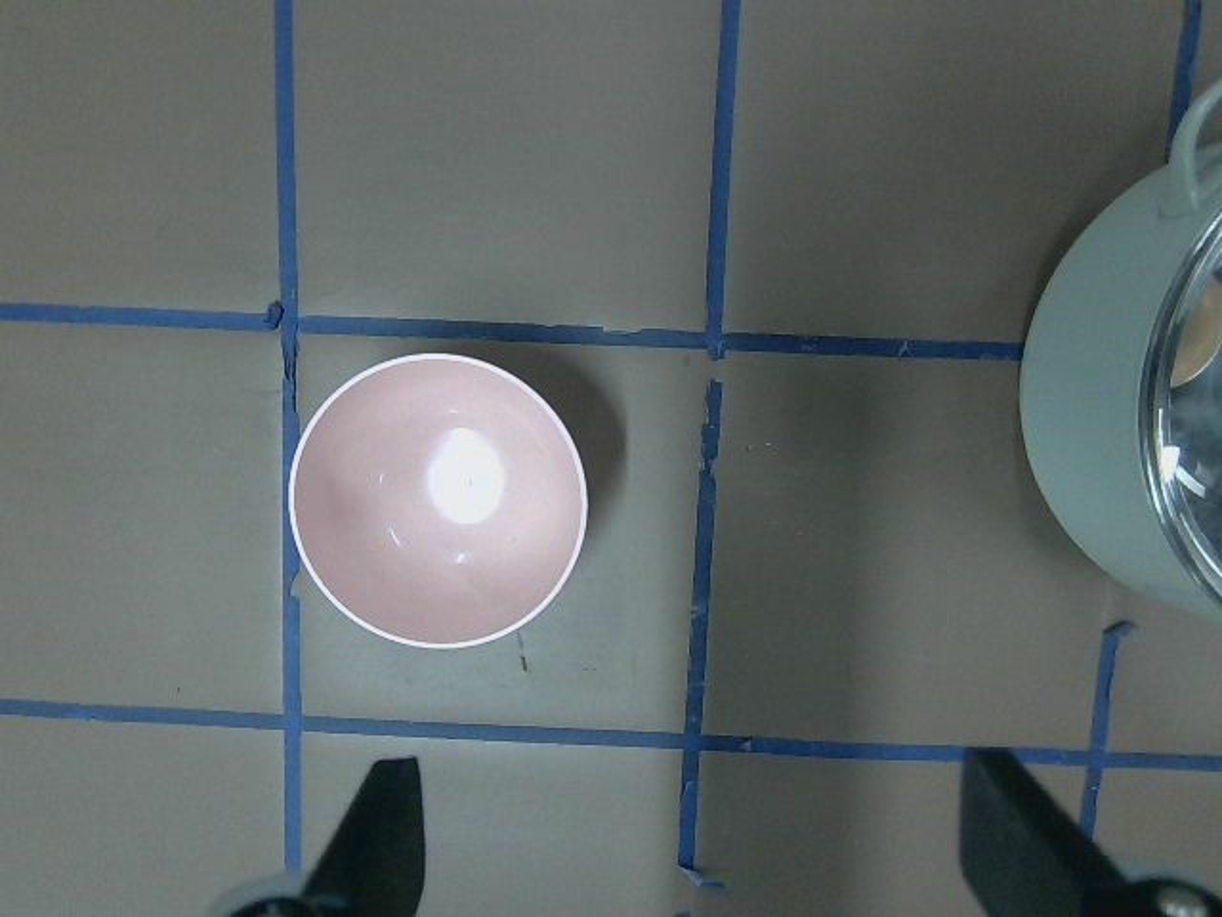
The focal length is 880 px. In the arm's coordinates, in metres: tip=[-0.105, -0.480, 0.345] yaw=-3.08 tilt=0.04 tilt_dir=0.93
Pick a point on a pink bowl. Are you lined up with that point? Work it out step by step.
Pink bowl: pixel (440, 478)
Going straight down, the gripper lands at: (652, 480)
Error right in the picture ~ -0.121 m
Error up in the picture ~ 0.003 m
Picture right, in the arm's axes = (cos(yaw), sin(yaw)) = (cos(-3.08), sin(-3.08)) = (-0.998, -0.062)
Picture up, in the arm's axes = (-sin(yaw), cos(yaw)) = (0.062, -0.998)
Move = error right * picture right + error up * picture up = -0.121 * (-0.998, -0.062) + 0.003 * (0.062, -0.998) = (0.121, 0.005) m
New position = tip + move = (-0.105, -0.480) + (0.121, 0.005) = (0.016, -0.475) m
Length of the move = sqrt(0.121**2 + 0.005**2) = 0.121 m
Lined up (within 0.02 m)? 0.121 >= 0.02, so no
